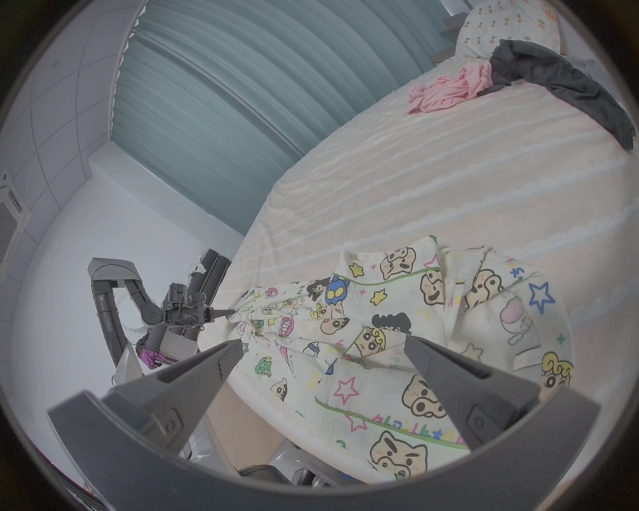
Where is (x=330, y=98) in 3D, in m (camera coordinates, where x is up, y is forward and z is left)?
(1.200, 1.025, -0.088)

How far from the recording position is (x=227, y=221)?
91.03 inches

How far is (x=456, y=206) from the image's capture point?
19.1 centimetres

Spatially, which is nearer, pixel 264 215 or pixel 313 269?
pixel 313 269

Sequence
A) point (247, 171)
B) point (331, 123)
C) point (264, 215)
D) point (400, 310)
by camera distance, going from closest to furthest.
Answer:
1. point (400, 310)
2. point (264, 215)
3. point (331, 123)
4. point (247, 171)

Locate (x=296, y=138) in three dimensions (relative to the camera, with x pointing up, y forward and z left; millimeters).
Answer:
(1028, 1331, 200)

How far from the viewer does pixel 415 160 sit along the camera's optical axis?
29.7cm

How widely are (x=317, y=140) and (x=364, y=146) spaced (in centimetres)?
103.0

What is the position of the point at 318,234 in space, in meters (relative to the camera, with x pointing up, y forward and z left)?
(0.052, 0.418, 0.003)

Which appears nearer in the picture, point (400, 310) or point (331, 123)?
point (400, 310)

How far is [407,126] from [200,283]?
8.042 feet

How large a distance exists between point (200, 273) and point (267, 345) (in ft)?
7.30

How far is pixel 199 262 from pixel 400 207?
2.47 m

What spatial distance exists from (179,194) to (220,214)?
0.69m

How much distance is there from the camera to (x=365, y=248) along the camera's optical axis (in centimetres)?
27.7

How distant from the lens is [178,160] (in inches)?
60.82

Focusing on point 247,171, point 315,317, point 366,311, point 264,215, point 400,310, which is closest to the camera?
point 400,310

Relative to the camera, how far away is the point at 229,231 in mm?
2405

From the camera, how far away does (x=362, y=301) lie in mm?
191

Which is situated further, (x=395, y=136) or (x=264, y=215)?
(x=264, y=215)

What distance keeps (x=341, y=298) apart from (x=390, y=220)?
0.512ft

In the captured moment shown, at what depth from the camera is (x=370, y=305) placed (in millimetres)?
183

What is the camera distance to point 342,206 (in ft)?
1.33
